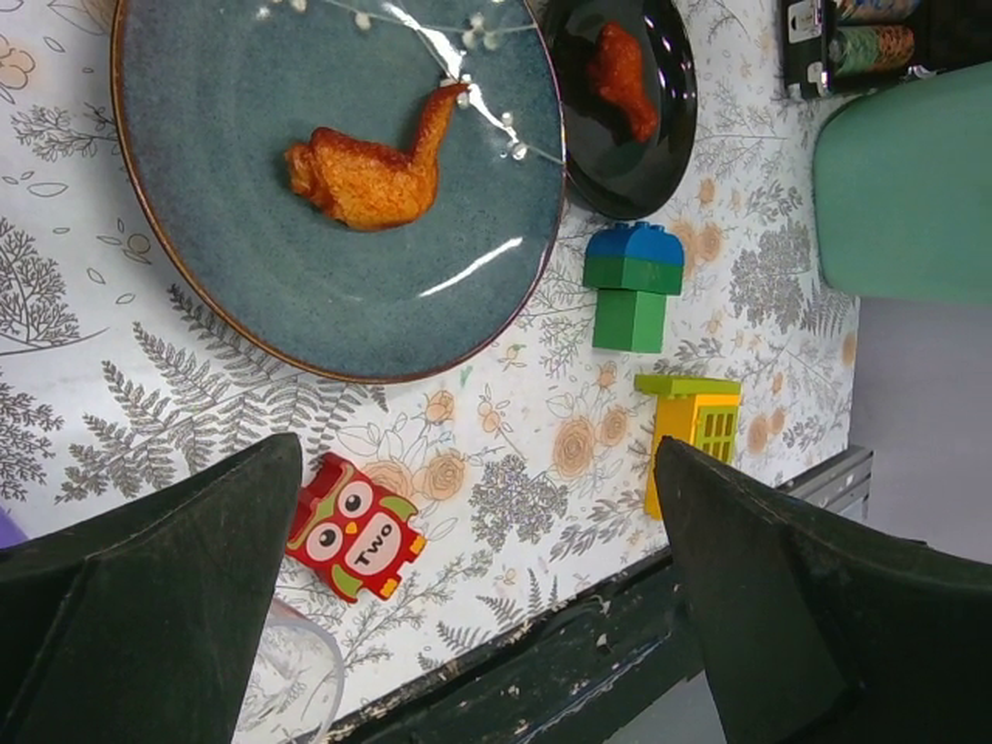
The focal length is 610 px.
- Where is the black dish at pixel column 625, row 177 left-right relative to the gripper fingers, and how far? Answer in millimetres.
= 90 to the right
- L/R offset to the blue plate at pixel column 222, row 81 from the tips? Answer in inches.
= 3.9 to the left
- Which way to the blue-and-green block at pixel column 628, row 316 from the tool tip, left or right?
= right
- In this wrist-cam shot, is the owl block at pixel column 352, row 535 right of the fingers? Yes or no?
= No
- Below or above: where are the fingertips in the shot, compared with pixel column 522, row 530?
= Above
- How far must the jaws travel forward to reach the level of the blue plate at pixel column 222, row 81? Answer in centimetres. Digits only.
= 14.9
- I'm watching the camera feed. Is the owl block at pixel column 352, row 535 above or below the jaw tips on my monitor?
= Below
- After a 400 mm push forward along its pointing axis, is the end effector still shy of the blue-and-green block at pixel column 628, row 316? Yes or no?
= No
